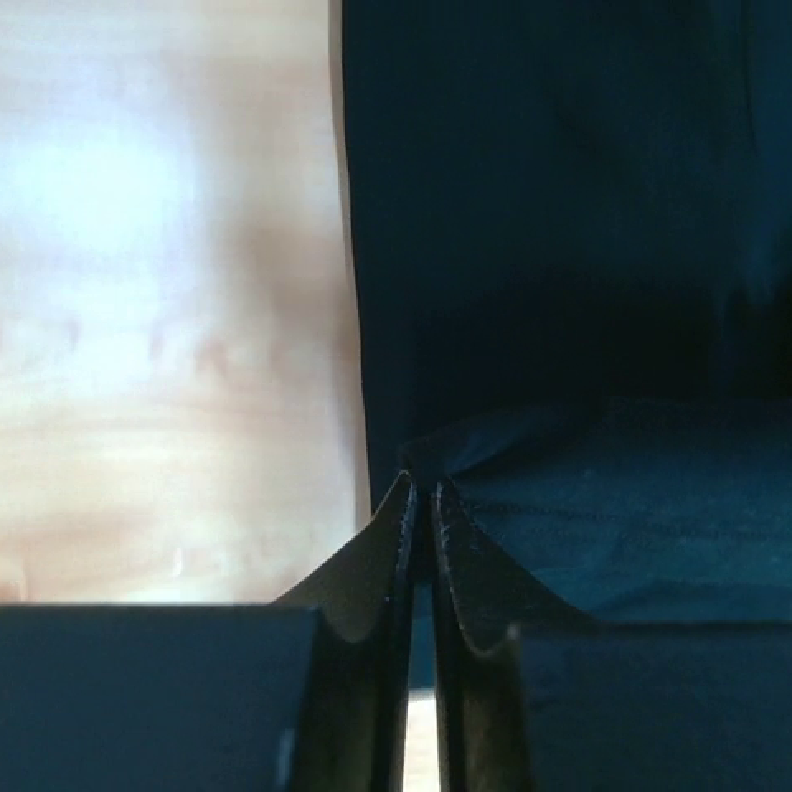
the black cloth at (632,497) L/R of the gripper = right
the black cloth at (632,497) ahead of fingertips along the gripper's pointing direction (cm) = 1.4
